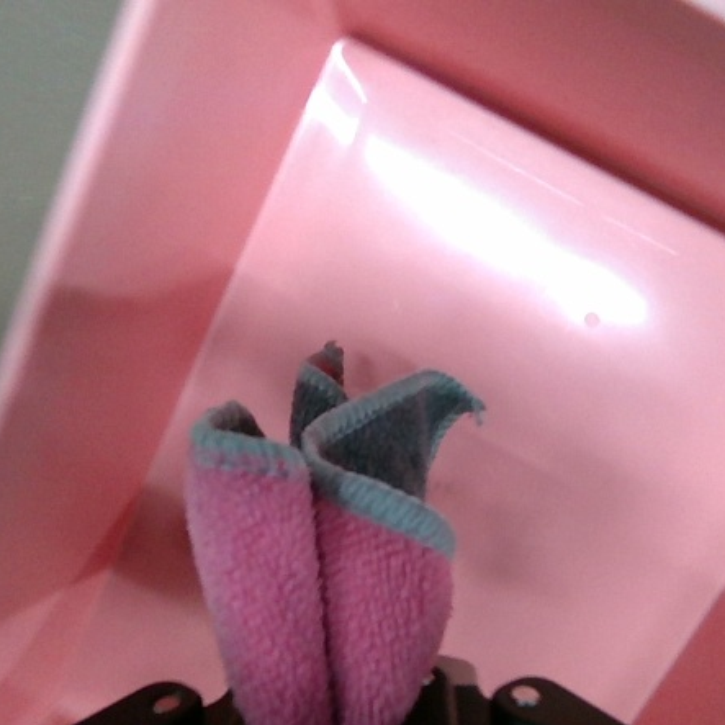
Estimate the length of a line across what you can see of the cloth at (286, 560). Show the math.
Real size ~ 4.1 cm
Opposite edges: (194, 546), (451, 587)
Apparent size = sqrt((451 - 194)**2 + (587 - 546)**2) = 260 px
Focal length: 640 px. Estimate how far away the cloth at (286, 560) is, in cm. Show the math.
Depth = focal length * real size / apparent size = 640 * 4.1 / 260 = 10.1 cm
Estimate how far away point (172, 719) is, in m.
0.105
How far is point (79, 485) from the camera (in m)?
0.201
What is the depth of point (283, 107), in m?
0.205
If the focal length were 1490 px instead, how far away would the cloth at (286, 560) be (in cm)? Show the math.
Depth = focal length * real size / apparent size = 1490 * 4.1 / 260 = 23.5 cm
